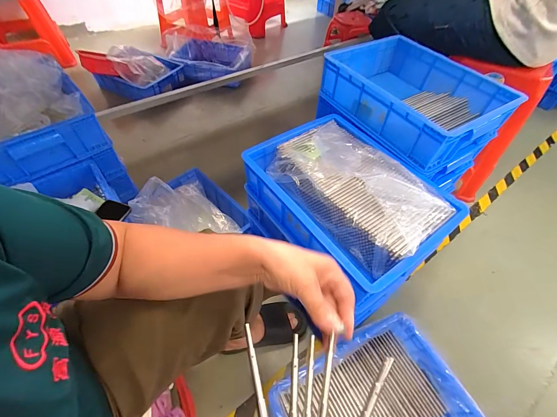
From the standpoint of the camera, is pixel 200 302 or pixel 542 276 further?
pixel 542 276

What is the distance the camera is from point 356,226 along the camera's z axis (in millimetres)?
544

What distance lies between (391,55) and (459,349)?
90.7 cm

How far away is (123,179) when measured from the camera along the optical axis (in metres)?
0.854

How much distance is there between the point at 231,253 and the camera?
318mm

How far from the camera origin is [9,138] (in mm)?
624

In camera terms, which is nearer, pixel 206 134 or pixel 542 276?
pixel 542 276

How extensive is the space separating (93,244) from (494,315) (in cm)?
108.7

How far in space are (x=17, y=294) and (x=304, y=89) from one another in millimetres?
1747

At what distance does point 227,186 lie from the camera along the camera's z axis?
1.106m

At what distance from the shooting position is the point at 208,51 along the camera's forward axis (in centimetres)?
160.7

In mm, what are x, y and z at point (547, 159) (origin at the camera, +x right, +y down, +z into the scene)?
(1249, -230, 1259)

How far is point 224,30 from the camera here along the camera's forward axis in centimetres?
167.2

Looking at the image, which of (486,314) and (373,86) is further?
(486,314)

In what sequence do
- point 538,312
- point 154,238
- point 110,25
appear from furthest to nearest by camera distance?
point 110,25
point 538,312
point 154,238

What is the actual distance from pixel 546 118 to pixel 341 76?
4.779ft

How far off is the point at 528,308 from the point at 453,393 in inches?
18.46

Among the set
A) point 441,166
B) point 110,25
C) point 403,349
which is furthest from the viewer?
point 110,25

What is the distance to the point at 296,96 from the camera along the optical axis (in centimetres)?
171.7

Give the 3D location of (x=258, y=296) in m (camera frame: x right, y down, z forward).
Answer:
(-0.032, 0.139, 0.426)

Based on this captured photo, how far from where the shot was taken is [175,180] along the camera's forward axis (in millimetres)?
988

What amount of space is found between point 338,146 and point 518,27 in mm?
636

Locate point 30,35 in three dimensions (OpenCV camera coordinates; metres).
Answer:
(-1.278, -0.889, 1.393)
